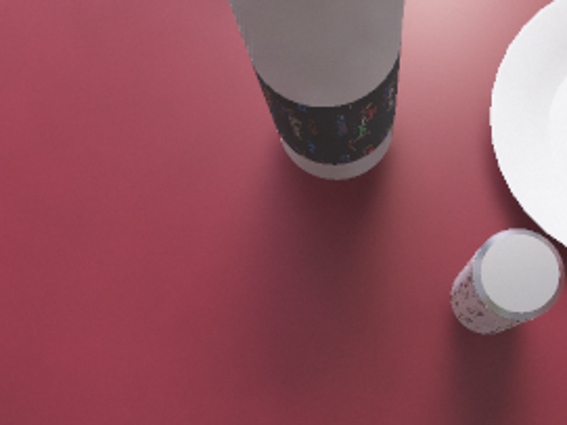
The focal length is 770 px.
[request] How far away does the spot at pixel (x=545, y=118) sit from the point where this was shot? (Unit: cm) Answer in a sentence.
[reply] From the lens, the spot at pixel (x=545, y=118) is about 57.4 cm away.
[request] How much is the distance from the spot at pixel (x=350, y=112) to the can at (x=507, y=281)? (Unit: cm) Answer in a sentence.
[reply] distance from the spot at pixel (x=350, y=112) to the can at (x=507, y=281) is roughly 13.2 cm
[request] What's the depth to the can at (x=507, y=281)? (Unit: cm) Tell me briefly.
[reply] The scene depth at the can at (x=507, y=281) is 42.5 cm.
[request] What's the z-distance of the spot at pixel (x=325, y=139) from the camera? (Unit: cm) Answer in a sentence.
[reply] The camera sees the spot at pixel (x=325, y=139) at a depth of 49.3 cm.
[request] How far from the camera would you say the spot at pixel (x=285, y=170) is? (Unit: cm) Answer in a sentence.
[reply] The distance from the camera to the spot at pixel (x=285, y=170) is 59.3 cm.
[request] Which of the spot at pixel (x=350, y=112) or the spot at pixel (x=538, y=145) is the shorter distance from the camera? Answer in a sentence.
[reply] The spot at pixel (x=350, y=112) and the spot at pixel (x=538, y=145) differ in depth, and the closer of them is the spot at pixel (x=350, y=112).
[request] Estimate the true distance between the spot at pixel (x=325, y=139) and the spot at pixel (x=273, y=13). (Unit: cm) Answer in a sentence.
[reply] As the crow flies, the spot at pixel (x=325, y=139) to the spot at pixel (x=273, y=13) is 14.8 cm.
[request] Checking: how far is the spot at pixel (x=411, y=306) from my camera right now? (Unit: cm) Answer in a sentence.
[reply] The distance between the lens and the spot at pixel (x=411, y=306) is 56.0 cm.
